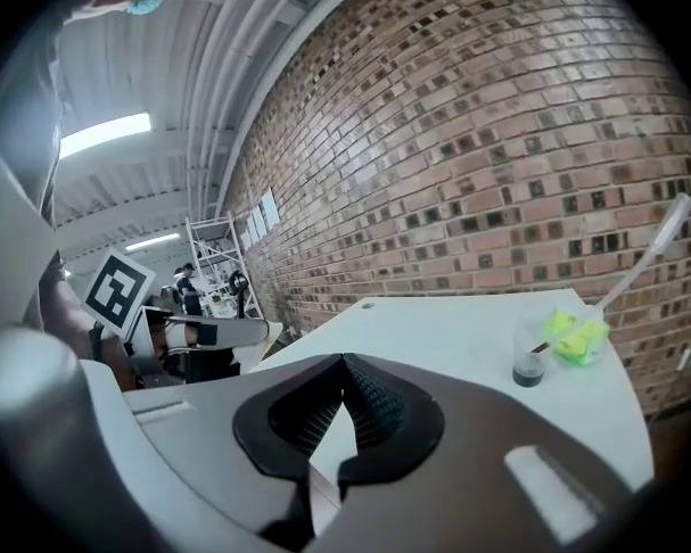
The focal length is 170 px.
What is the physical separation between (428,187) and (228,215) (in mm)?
2608

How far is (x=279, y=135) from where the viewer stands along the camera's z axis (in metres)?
0.909

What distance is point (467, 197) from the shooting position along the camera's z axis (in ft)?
1.394

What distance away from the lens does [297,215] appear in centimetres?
102.1

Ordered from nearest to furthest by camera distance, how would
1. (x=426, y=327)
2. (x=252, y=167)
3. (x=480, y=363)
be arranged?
(x=480, y=363)
(x=426, y=327)
(x=252, y=167)

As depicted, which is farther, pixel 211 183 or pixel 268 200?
pixel 211 183

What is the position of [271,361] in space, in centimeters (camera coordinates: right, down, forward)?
(-23.0, 26.7, 48.2)

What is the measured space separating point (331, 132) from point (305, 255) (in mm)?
721

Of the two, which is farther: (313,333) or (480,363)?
(313,333)

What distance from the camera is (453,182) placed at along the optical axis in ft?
1.431

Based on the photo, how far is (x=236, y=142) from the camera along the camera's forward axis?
4.766 feet

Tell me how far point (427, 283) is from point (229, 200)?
2.731m

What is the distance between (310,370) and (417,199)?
0.610m

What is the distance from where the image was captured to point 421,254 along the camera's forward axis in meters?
0.589

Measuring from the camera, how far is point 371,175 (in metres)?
0.614

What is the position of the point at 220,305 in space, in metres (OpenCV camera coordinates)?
(-1.739, 0.419, 2.055)

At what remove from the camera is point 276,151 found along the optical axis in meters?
0.985
